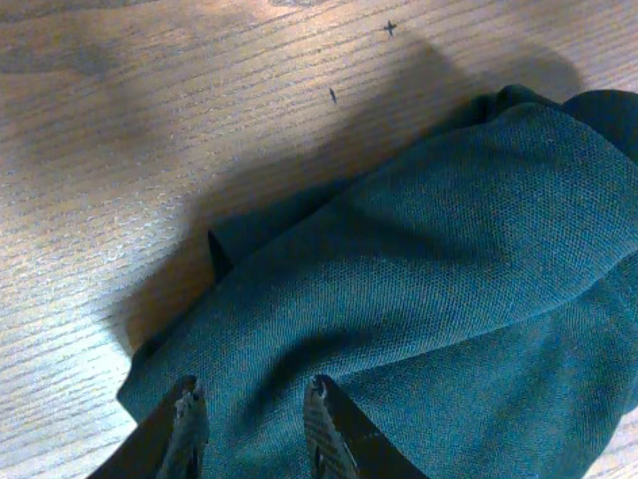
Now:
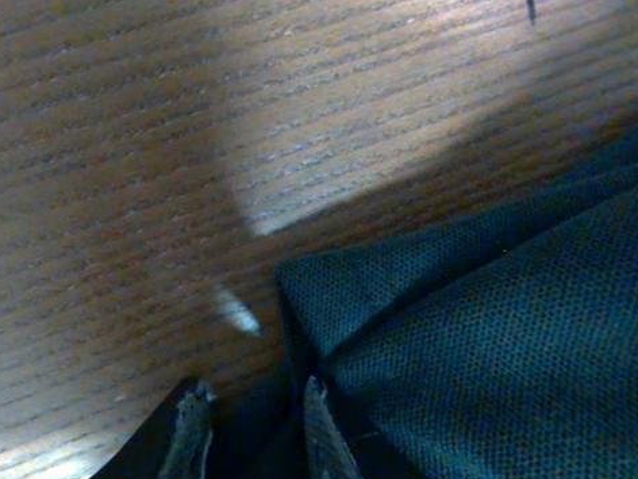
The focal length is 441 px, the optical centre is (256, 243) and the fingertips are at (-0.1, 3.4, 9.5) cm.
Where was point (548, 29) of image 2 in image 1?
[343, 105]
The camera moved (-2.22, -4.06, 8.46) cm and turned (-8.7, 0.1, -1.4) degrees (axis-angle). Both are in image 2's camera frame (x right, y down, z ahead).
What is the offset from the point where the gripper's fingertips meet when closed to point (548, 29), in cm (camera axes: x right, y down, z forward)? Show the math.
In image 1: (343, 105)
Lens distortion: small
Without the rotation = (343, 105) rotated by (8.7, -0.1, 1.4) degrees = (352, 30)
Disparity in x = 352 - 548 = -196 px
Pixels from centre = 352 - 256 = 96 px
Depth = (focal length * move right - pixels from centre * move ahead) / disparity = (441 * (-2.22) - 96 * 8.46) / (-196) = (-979.02 - 812.16) / (-196) = -1791.18 / (-196) = 9.1 cm
Right of the camera = (x - centre x) * depth / focal length = (548 - 256) * 9.1 / 441 = 6.0 cm
Down from the camera = (y - centre y) * depth / focal length = (29 - 243) * 9.1 / 441 = -4.4 cm
Offset = (right, down, depth) - fingertips = (6.0, -4.4, 9.1) - (-0.1, 3.4, 9.5) = (6.1, -7.8, -0.4) cm
Between the fingers? no
